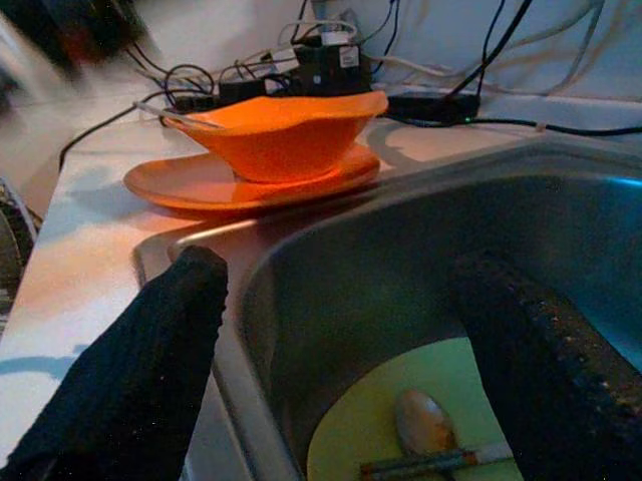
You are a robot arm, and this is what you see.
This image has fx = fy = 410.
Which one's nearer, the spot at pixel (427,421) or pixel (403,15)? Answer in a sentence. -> For the spot at pixel (427,421) versus pixel (403,15), closer to the camera is the spot at pixel (427,421).
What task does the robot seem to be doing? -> It seems to be moving dishes or utensils into or out of the sink.
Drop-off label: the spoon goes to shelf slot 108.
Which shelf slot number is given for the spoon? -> The spoon goes to shelf slot 108.
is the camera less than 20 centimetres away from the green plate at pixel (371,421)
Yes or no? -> no
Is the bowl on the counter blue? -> No, it's orange.
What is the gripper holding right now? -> Nothing; it's empty.
